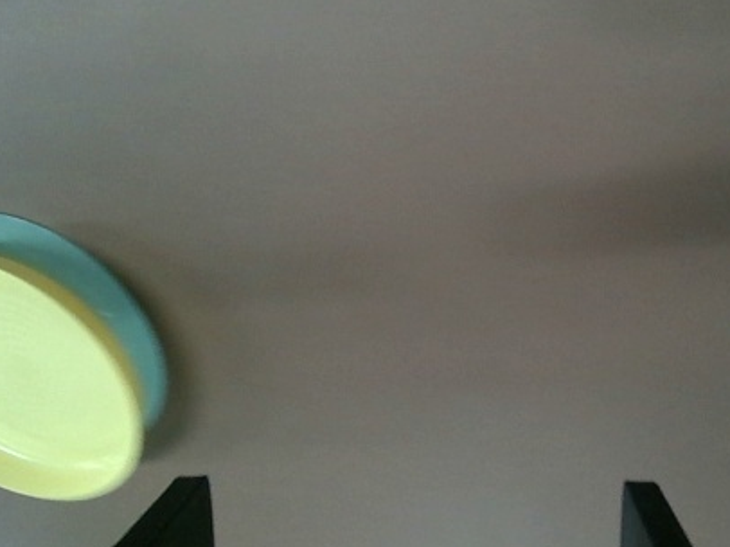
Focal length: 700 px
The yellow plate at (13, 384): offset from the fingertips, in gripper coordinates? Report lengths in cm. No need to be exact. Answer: Left by 28 cm, then down by 6 cm, then forward by 27 cm
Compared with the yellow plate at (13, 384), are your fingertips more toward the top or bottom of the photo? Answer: Bottom
